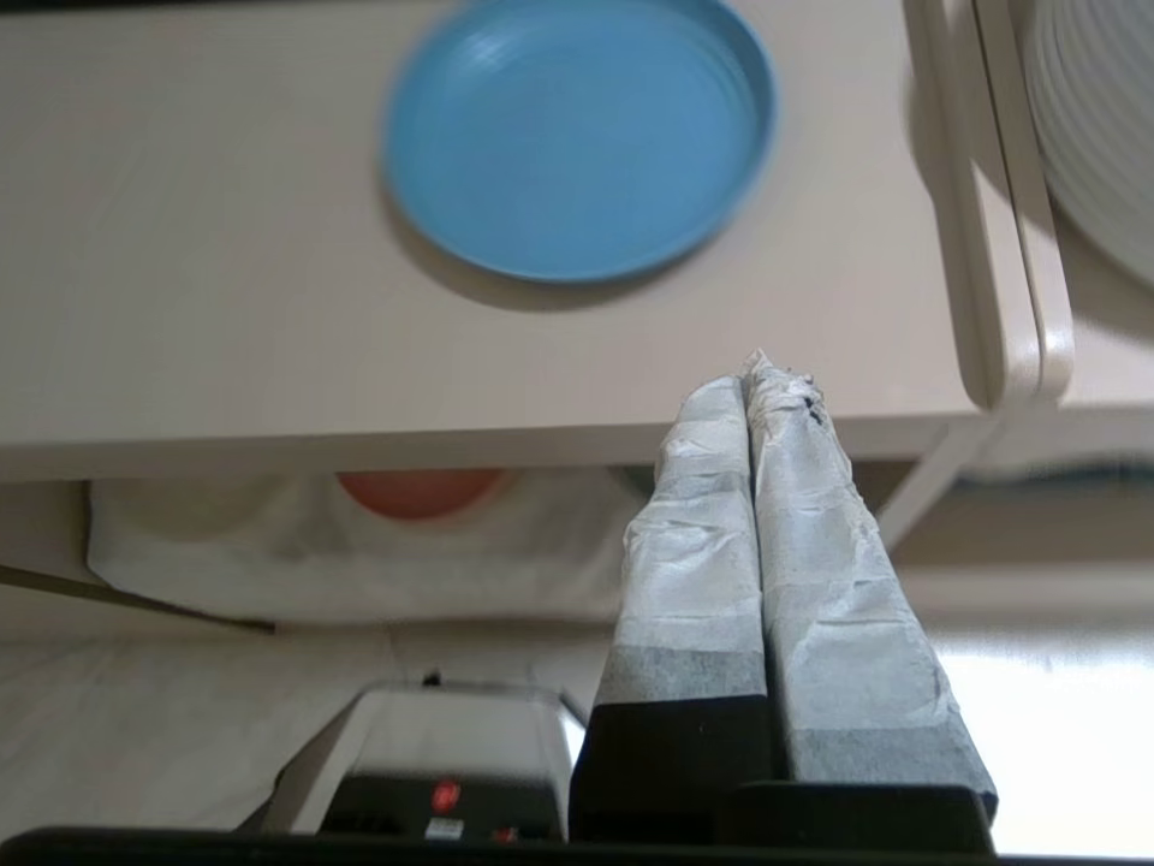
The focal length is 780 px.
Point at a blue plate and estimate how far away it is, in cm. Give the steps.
Location: (580, 128)
Edge pixels: (386, 140), (769, 140)
Size in pixels = 769 - 386 = 383 px
Actual size ≈ 18.8 cm
Distance = focal length × actual size / size in pixels = 780 × 18.8 / 383 = 38.3 cm
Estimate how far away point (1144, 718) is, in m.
1.014
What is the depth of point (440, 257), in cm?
37.9
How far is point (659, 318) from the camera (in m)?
0.364
